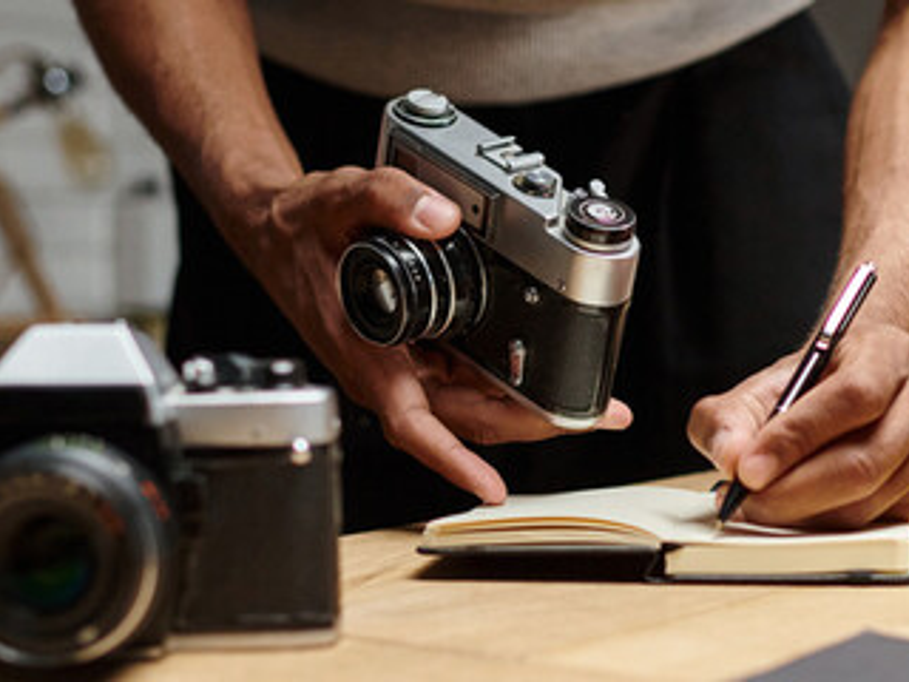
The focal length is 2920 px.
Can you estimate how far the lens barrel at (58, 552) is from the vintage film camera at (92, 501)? 0.9 inches.
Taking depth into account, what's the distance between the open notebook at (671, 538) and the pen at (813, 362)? 4.2 inches.
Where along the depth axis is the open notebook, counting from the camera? 40.7 inches.
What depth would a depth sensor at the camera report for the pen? 43.4 inches.
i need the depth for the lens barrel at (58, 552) 33.7 inches.
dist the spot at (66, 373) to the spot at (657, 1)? 25.2 inches.
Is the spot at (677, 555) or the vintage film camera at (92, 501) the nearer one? The vintage film camera at (92, 501).
